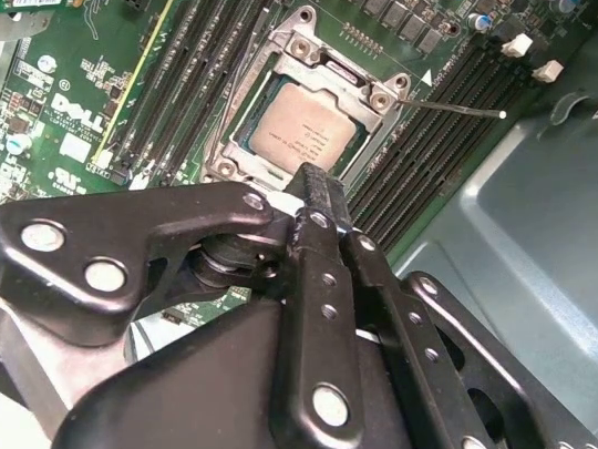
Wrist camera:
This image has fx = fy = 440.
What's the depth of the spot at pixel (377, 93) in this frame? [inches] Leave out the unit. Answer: 8.5
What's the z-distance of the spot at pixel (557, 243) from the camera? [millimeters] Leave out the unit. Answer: 181
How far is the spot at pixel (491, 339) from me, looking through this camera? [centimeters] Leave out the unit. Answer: 11.1
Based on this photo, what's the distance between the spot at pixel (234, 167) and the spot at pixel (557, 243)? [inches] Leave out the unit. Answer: 6.0
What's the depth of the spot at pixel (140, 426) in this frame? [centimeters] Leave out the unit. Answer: 5.4
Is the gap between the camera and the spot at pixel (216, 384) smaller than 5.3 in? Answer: Yes
